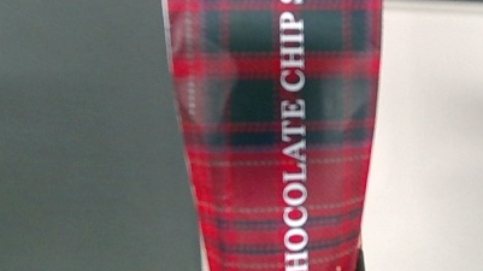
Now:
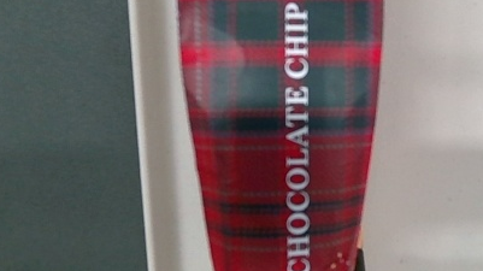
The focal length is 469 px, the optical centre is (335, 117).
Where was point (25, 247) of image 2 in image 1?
[154, 213]
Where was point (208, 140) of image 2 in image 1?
moved
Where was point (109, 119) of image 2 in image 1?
hidden
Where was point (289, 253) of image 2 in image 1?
moved
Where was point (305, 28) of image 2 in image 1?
moved
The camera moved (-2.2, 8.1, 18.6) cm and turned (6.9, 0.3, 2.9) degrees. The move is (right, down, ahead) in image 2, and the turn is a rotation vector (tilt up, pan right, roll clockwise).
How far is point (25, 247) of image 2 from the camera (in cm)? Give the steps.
Same point in image 1: (154, 213)
Lens distortion: small
With the camera's turn undone = (154, 213) rotated by (-6.9, -0.3, -2.9) degrees = (152, 283)
Parallax in x = 152 - 25 = 127 px
Pixels from centre = 152 - 335 = -183 px
Depth = (focal length · move right - pixels from centre · move ahead) / parallax = (469 · (-2.2) - (-183) · 18.6) / 127 = (-1031.8 - (-3403.8)) / 127 = 2372 / 127 = 18.7 cm
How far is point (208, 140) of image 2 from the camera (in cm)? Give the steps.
Same point in image 1: it moved, so can't triangulate
Depth by eye ≈ 7.8 cm
